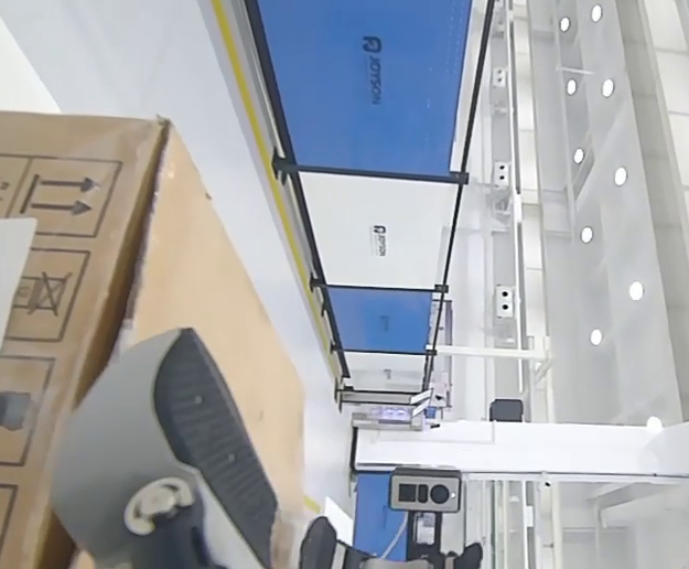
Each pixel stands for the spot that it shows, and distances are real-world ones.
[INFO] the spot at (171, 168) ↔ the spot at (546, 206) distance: 9.7 metres
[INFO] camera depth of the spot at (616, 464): 6.3 metres
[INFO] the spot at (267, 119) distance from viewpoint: 3.2 metres
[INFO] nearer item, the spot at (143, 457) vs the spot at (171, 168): The spot at (143, 457)
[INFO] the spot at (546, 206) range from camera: 9.1 metres
